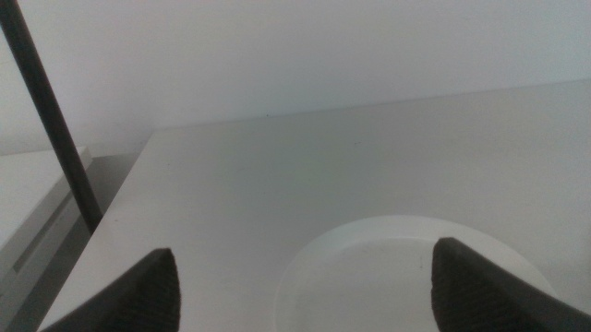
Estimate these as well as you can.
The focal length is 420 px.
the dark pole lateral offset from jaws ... 240 mm to the left
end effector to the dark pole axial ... 278 mm
